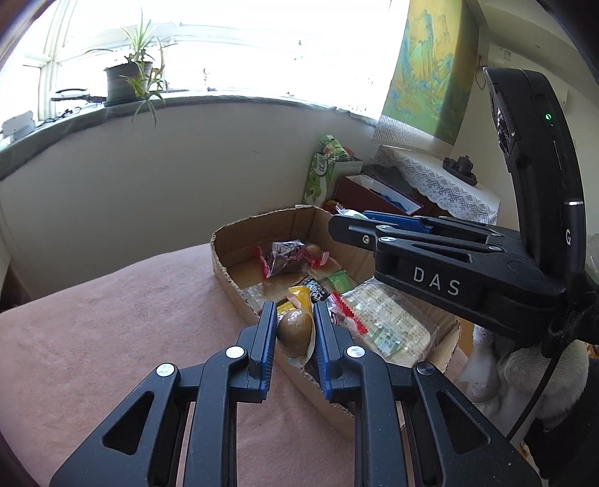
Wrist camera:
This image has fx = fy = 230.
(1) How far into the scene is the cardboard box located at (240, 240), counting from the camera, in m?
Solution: Around 0.277 meters.
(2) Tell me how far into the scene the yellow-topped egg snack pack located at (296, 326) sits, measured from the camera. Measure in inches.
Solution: Somewhere near 4.1 inches.
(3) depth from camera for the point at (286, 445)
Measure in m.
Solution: Somewhere near 0.141 meters.
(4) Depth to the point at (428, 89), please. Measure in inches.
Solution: Its depth is about 38.5 inches.
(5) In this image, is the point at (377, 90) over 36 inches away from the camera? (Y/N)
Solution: Y
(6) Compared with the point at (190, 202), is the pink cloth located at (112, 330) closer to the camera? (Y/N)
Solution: Y
